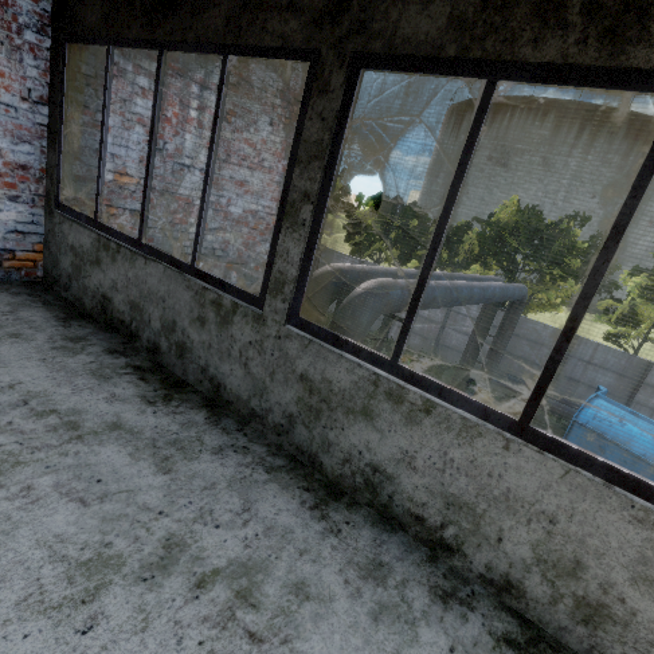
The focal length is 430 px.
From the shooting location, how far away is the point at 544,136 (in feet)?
247

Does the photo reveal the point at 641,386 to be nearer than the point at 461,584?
No

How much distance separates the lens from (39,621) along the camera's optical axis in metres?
1.41

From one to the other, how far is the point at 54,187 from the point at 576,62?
14.8ft

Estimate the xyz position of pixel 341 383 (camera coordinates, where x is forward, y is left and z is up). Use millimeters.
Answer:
(2556, -85, -347)

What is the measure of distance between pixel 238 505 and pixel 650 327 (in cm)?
2712

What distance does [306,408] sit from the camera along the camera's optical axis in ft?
8.93

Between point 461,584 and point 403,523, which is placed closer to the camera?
point 461,584

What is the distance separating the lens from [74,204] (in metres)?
4.74

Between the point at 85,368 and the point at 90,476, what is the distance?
127 centimetres

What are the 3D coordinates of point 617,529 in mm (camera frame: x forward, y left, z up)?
(1799, -1241, -874)

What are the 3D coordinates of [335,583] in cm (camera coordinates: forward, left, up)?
(191, -4, -120)

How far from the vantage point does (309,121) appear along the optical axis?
2.56m

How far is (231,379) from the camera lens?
10.2 ft

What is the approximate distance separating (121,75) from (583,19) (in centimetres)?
453

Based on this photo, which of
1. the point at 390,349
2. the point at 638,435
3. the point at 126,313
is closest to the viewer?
the point at 126,313

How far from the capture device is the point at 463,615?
76.0 inches

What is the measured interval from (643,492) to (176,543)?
2.04m

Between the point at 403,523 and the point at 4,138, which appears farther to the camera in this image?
the point at 4,138

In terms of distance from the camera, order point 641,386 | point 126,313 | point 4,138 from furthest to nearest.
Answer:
point 641,386
point 4,138
point 126,313

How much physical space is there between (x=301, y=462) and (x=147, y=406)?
3.75 feet

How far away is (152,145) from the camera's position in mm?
3433

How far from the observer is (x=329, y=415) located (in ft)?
8.61
